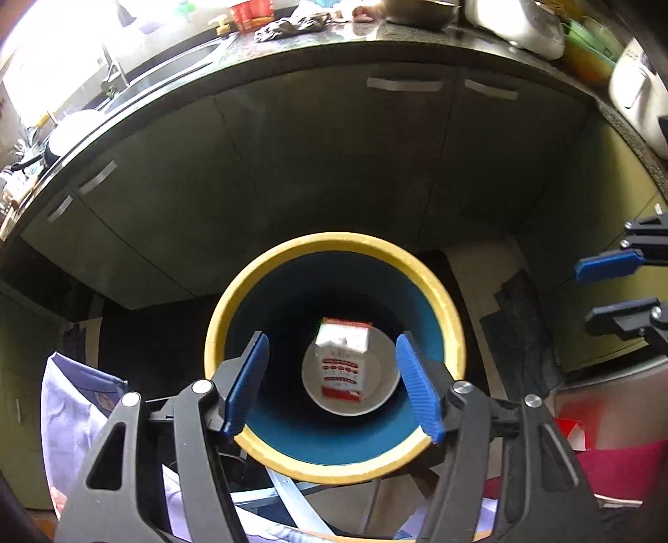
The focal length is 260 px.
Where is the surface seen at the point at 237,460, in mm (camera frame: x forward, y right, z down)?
(563, -273, 541)

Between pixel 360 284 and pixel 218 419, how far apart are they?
24.1 cm

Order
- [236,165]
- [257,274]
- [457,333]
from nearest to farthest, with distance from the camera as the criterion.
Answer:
[457,333]
[257,274]
[236,165]

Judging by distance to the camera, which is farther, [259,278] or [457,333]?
[259,278]

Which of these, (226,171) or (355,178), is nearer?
(226,171)

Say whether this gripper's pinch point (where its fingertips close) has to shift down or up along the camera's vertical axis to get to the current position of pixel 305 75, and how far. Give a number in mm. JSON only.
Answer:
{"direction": "up", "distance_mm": 329}

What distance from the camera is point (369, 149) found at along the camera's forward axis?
452 millimetres

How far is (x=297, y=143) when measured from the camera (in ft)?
1.368

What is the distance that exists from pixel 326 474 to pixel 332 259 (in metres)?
0.208

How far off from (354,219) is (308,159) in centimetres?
23.5

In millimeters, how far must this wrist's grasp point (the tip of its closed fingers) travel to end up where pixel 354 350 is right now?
138

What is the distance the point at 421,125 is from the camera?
0.408 m

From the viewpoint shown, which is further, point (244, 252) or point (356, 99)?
point (244, 252)

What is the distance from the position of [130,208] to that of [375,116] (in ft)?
1.806

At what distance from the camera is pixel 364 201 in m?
0.596

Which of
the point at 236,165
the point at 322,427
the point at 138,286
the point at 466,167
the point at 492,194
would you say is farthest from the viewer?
the point at 138,286

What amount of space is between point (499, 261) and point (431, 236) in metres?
0.413

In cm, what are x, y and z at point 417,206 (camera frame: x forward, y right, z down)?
(64.1, 22.9, -17.8)

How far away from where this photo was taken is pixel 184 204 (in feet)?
1.584

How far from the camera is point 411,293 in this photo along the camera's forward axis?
25.1 cm

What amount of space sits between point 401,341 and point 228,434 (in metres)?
0.080

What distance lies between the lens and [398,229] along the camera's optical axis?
733mm

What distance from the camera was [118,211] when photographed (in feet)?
1.420

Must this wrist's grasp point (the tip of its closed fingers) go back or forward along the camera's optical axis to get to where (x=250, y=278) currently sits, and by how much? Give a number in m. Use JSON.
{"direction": "forward", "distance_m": 0.115}

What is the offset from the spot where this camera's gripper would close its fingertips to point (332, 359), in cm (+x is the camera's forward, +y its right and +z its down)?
(14.5, 0.1, 6.1)

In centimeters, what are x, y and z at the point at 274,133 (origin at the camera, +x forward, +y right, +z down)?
(38.5, -9.7, -24.0)

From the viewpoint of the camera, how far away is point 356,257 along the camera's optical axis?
26.4cm
